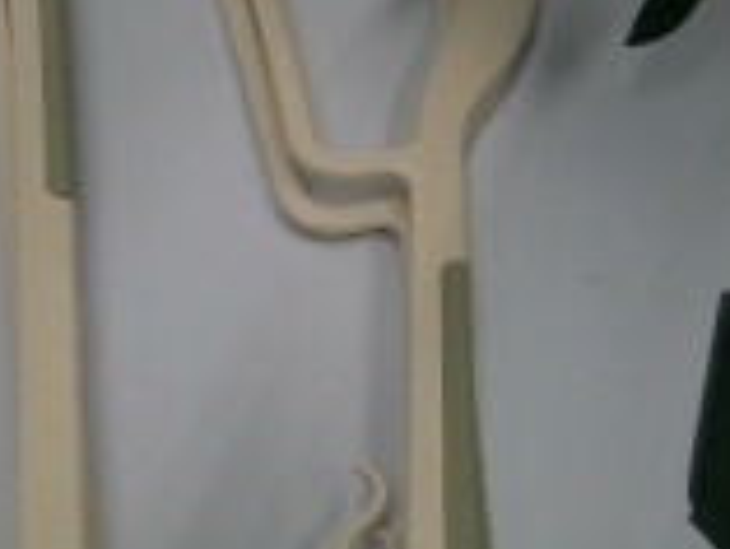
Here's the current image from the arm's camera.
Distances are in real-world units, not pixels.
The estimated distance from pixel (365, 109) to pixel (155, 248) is 5.8 cm.
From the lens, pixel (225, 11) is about 23.7 cm away.
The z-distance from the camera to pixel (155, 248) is 20.1 cm.
